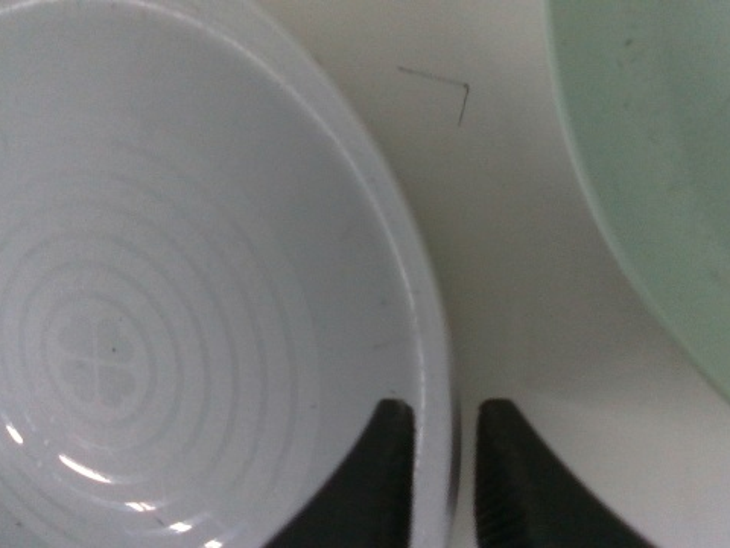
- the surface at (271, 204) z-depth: 13.5 centimeters
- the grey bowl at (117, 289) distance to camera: 15.1 centimeters
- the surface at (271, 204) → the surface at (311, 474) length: 5.5 centimeters
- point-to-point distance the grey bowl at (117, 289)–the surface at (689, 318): 11.5 centimeters
